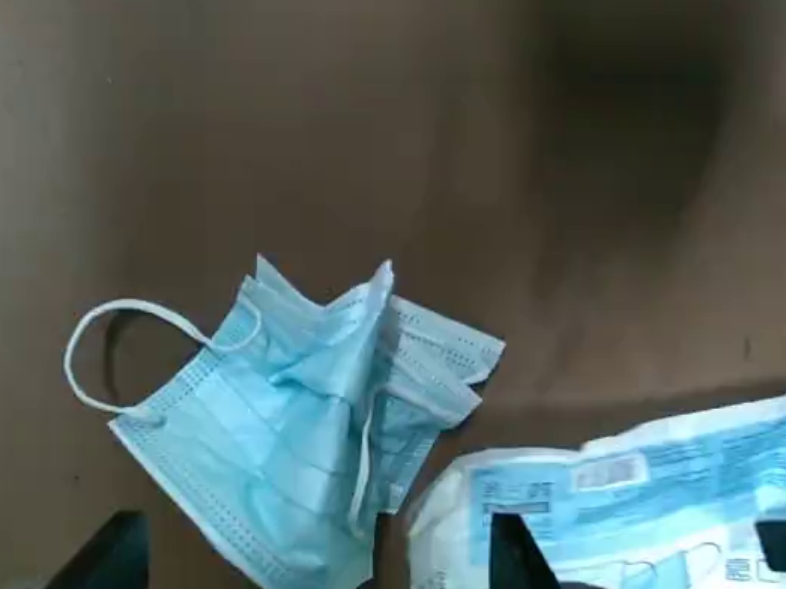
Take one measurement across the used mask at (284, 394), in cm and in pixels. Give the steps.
Physical size ≈ 12.2 cm
Edges: (158, 304), (410, 485)
Size in pixels = √((410 - 158)² + (485 - 304)²) = 310 px
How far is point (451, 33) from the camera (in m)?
0.19
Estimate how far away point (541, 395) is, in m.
0.24
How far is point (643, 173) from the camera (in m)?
0.22
